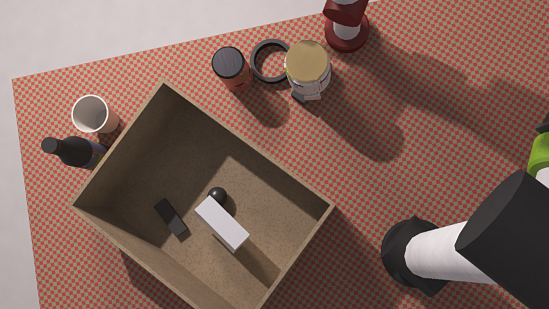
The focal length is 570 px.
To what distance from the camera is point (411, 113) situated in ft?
3.871

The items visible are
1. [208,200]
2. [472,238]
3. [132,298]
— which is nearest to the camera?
[472,238]

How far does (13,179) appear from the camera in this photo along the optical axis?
82.14 inches

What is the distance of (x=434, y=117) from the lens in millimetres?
1174

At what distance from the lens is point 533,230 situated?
50.1cm

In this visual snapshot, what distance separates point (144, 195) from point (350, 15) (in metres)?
0.574

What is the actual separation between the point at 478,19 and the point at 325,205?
1.649 ft

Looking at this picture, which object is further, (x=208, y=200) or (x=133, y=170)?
(x=133, y=170)

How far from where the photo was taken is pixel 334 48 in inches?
47.23

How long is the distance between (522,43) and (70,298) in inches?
42.90

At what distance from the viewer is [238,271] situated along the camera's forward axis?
46.46 inches

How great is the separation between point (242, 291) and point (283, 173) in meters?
0.259

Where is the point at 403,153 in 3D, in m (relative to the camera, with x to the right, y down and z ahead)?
(0.266, -0.002, 1.173)

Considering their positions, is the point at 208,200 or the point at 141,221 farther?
the point at 141,221

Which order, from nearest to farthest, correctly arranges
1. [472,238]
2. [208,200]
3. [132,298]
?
[472,238] < [208,200] < [132,298]

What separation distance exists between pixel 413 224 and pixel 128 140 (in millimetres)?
559

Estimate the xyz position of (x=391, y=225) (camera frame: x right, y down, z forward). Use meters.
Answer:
(0.238, 0.144, 1.160)

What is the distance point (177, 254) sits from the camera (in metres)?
1.198

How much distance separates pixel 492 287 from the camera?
3.693ft

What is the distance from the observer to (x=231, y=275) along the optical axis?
3.874ft

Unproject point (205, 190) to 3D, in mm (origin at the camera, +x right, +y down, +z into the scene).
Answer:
(-146, 76, 1206)

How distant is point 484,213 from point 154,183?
80.8 cm

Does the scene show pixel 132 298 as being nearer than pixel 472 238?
No
